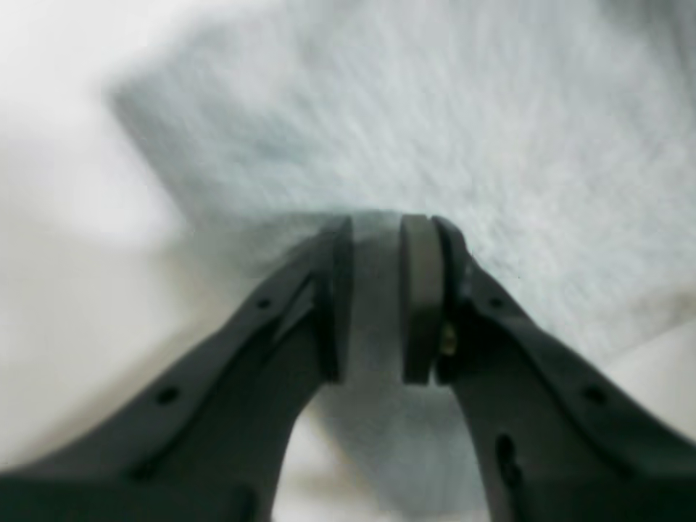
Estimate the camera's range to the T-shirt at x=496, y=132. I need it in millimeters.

Roughly 142 millimeters.

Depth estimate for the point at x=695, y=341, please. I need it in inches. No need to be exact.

Roughly 7 inches.

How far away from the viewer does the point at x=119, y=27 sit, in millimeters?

Roughly 139 millimeters.

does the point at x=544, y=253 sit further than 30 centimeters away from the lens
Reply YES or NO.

NO.

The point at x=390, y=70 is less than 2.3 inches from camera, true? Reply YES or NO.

NO.

